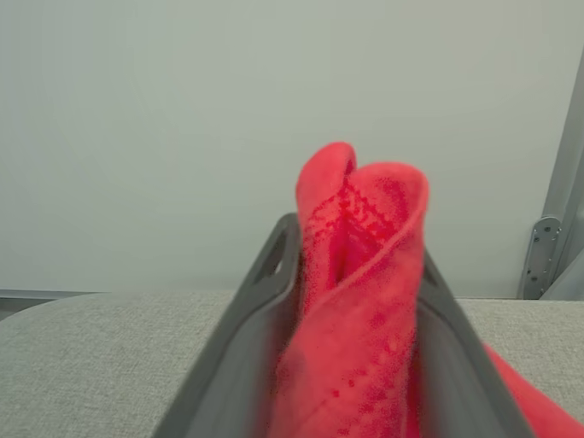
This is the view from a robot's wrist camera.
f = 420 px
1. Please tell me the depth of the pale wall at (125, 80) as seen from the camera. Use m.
0.527 m
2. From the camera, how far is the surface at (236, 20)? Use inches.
18.1 in
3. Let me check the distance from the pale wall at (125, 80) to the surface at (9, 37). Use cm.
15.1 cm
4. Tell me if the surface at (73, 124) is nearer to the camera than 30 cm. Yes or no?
No
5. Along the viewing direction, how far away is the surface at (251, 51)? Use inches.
18.7 in
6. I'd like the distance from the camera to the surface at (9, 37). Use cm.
52.4 cm
